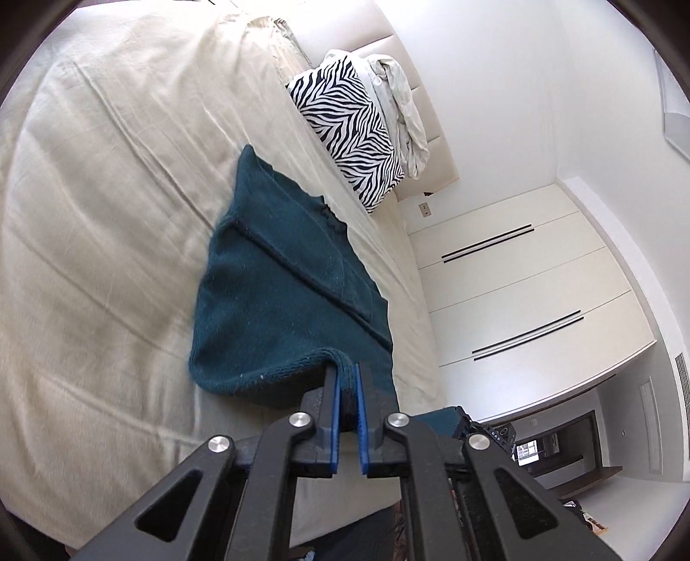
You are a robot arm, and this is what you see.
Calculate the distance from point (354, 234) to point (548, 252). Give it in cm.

209.0cm

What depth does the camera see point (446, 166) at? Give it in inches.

75.4in

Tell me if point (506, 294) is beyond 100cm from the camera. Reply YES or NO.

YES

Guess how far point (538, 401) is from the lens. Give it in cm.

137.7cm

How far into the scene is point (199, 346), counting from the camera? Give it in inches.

7.5in

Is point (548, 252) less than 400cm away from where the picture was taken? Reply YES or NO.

YES

